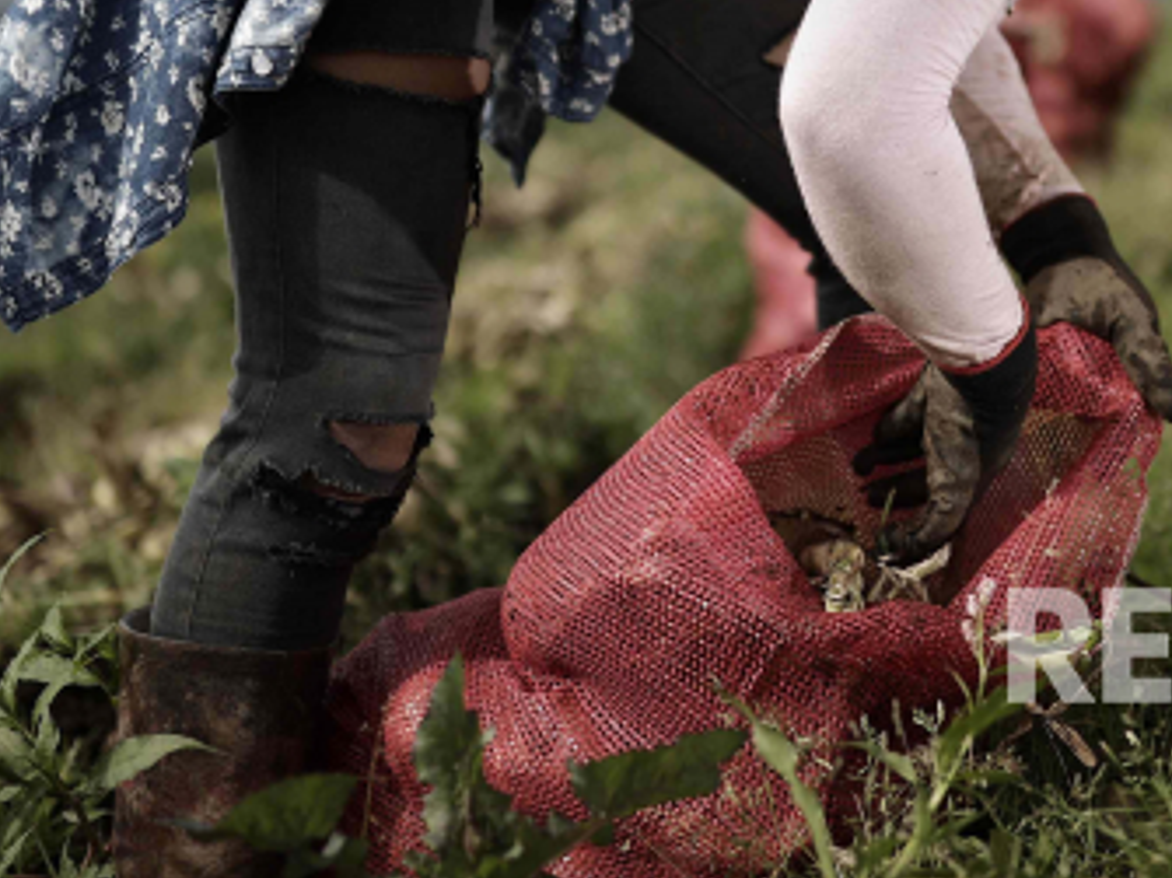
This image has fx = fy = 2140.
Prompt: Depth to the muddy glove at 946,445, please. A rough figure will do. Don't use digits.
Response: one hundred twenty-seven centimetres

